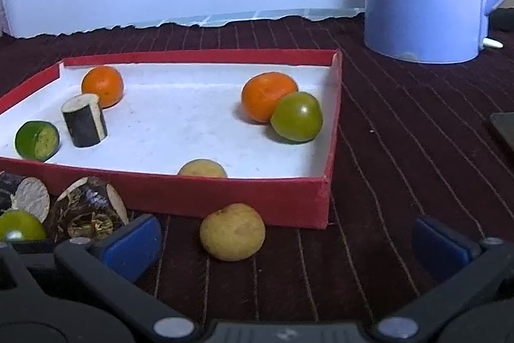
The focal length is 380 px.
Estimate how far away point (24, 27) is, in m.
1.05
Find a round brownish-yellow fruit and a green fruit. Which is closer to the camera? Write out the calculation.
Round brownish-yellow fruit: at (232, 233), depth ≈ 17.0 cm
Green fruit: at (297, 115), depth ≈ 25.4 cm
Comparison: 17.0 < 25.4
Answer: round brownish-yellow fruit
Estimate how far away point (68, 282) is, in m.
0.07
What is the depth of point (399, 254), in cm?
17.2
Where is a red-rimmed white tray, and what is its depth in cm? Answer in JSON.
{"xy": [178, 112], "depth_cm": 32.0}
